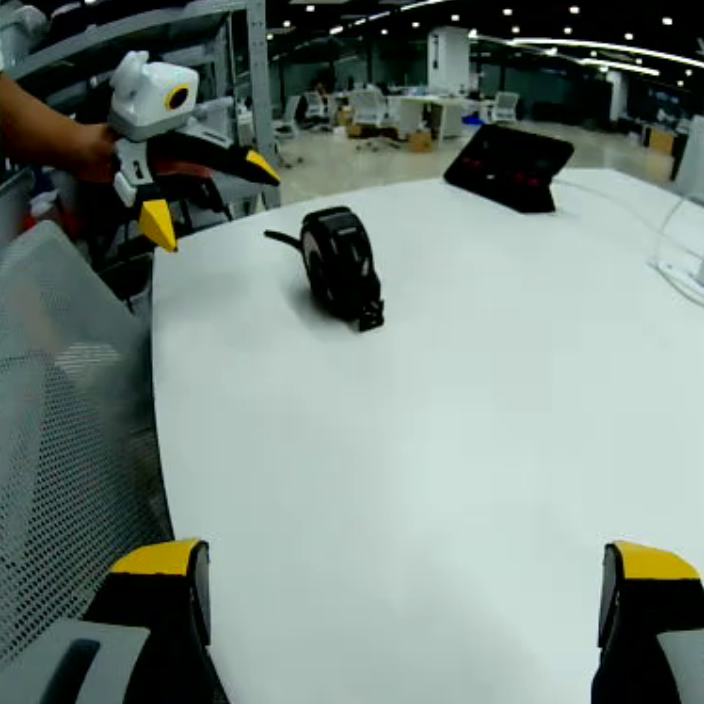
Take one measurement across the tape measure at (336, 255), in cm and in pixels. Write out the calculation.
Real size ~ 11.1 cm
Edges: (319, 209), (365, 331)
Size in the image = sqrt((365 - 319)**2 + (331 - 209)**2) = 130 px
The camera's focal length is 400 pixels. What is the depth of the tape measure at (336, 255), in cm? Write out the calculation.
Distance from the camera = focal length * real size / size in the image = 400 * 11.1 / 130 = 34.2 cm
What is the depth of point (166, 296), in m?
0.390
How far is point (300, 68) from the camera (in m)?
4.636
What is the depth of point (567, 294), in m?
0.379
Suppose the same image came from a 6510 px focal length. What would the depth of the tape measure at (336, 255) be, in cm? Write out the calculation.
Distance from the camera = focal length * real size / size in the image = 6510 * 11.1 / 130 = 555.9 cm
